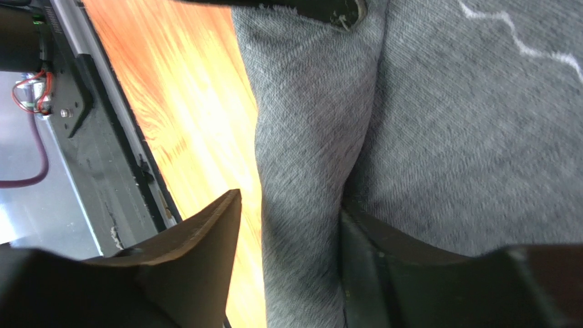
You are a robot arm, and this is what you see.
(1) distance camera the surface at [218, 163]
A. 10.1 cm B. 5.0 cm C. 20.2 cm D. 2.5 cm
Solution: C. 20.2 cm
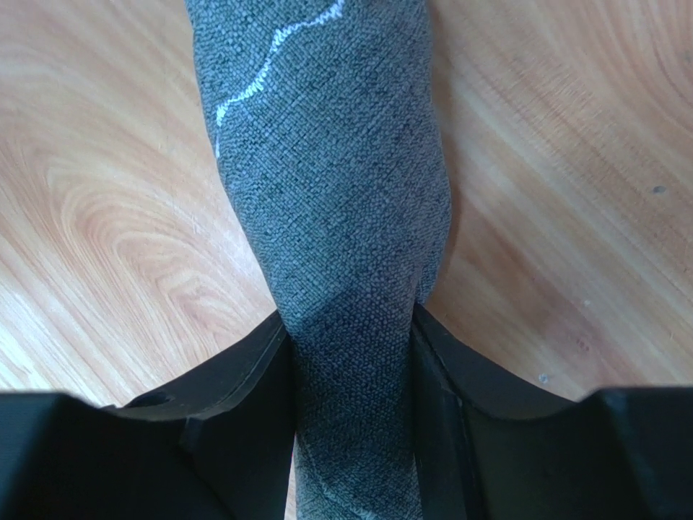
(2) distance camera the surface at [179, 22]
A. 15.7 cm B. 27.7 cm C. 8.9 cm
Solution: A. 15.7 cm
